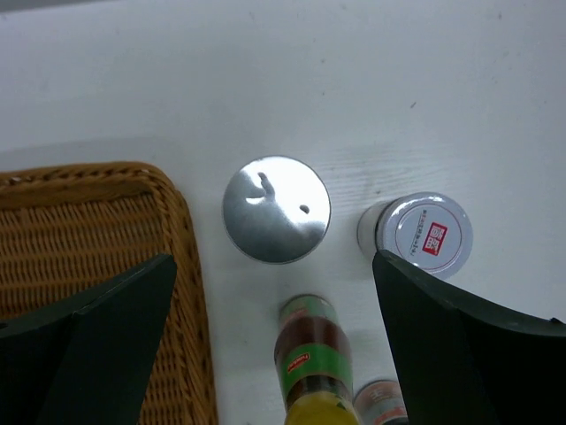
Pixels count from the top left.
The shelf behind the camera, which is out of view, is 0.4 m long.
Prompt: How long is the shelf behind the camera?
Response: The shelf is 0.4 m long.

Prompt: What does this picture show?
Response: A gripper's two dark fingers are above a pale surface holding a brown woven basket, a bottle with a green label, and some round-topped containers.

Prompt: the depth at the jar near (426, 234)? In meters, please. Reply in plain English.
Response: Estimated at 0.233 m.

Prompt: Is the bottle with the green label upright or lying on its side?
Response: Upright

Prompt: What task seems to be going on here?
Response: Picking up a bottle

